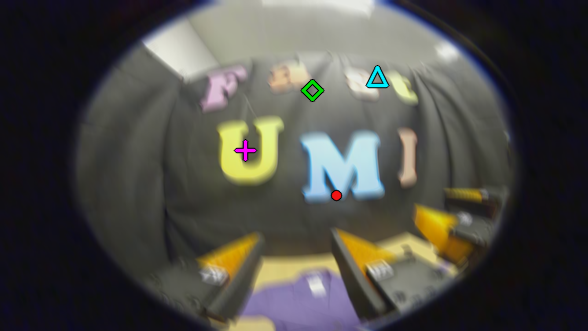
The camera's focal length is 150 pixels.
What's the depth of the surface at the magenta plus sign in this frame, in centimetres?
71.0

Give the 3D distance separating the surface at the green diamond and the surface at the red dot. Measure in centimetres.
65.0

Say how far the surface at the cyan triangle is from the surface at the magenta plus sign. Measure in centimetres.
106.4

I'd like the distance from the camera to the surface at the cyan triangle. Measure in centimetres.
71.7

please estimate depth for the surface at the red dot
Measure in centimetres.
66.5

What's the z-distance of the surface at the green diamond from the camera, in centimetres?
71.6

